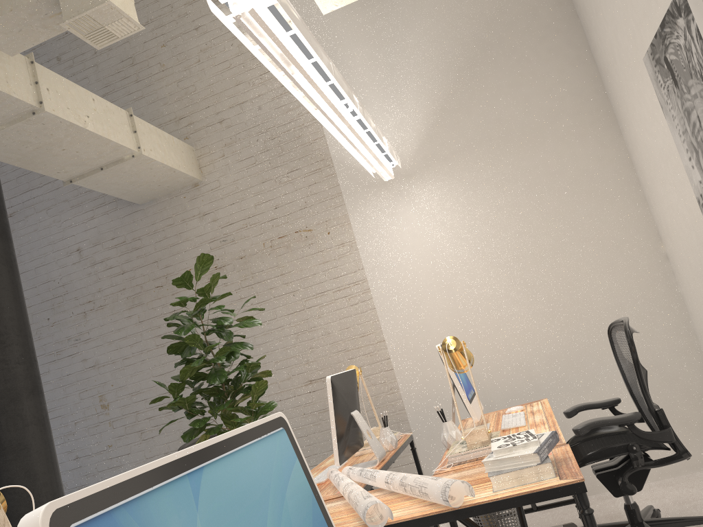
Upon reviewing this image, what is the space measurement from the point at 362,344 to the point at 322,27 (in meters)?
2.48

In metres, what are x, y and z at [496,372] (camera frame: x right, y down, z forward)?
(1.01, 0.69, 4.22)

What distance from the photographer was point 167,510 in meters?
0.56

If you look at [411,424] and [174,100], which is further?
[174,100]

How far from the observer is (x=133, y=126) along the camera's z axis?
4107mm

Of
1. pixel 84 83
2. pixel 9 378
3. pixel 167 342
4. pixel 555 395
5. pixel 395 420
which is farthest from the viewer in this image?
pixel 84 83

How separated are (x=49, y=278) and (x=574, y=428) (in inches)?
174

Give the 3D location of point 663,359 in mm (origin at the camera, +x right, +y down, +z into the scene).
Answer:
(2031, 567, 3962)

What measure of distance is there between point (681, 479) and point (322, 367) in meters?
2.47

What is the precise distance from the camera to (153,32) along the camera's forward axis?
5.15 m

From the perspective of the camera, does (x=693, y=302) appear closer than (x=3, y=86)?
No

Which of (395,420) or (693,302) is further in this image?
(395,420)

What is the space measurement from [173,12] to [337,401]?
385 cm

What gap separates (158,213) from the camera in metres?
5.01

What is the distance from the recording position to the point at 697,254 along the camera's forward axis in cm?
340

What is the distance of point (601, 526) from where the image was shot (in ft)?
10.1

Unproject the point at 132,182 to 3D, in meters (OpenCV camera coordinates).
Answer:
(-1.63, -0.68, 4.53)

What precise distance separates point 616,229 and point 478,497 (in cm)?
279

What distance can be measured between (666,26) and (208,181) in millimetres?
3398

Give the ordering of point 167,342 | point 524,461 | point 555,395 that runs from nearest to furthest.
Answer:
point 524,461, point 555,395, point 167,342

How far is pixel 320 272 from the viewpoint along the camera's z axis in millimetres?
4607

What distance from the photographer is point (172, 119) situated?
16.5 ft

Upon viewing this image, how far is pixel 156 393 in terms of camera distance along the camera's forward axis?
16.0 ft
